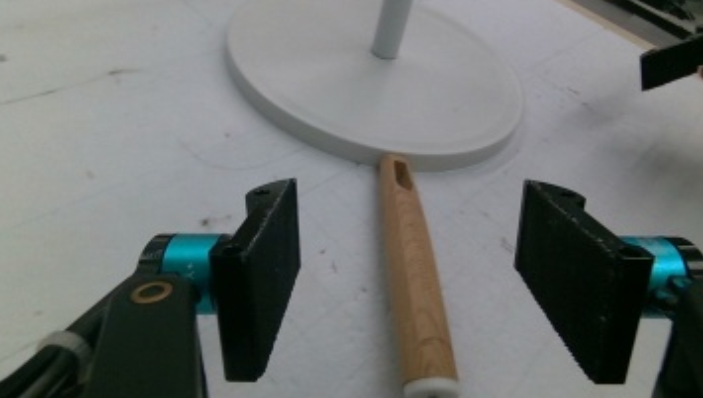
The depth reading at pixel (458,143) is 24.8 cm.
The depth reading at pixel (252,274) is 7.5 cm.
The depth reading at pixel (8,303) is 15.4 cm.
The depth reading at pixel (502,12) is 42.8 cm.
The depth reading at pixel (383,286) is 18.8 cm.
